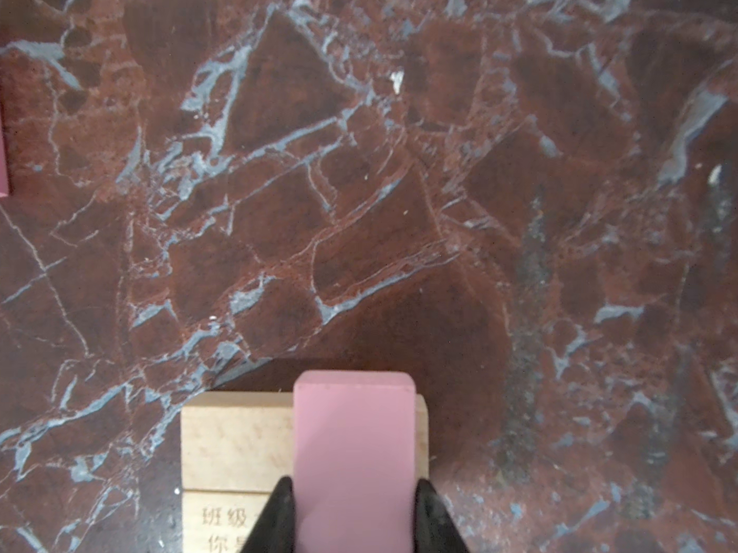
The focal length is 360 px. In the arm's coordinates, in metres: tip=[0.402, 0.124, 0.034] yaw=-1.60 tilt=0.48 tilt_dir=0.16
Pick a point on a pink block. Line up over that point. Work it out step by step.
Pink block: pixel (352, 437)
Where the gripper would land: (346, 494)
Gap right in the image ~ 0.002 m
Gap up in the image ~ 0.018 m
Image right, in the arm's axes = (cos(yaw), sin(yaw)) = (cos(-1.60), sin(-1.60)) = (-0.029, -1.000)
Image up, in the arm's axes = (-sin(yaw), cos(yaw)) = (1.000, -0.029)
Move = gap right * image right + gap up * image up = 0.002 * (-0.029, -1.000) + 0.018 * (1.000, -0.029) = (0.018, -0.003) m
New position = tip + move = (0.402, 0.124) + (0.018, -0.003) = (0.420, 0.121) m
Length of the move = sqrt(0.018**2 + (-0.003)**2) = 0.018 m
Lined up already (within 0.02 m)? 0.018 < 0.02, so yes
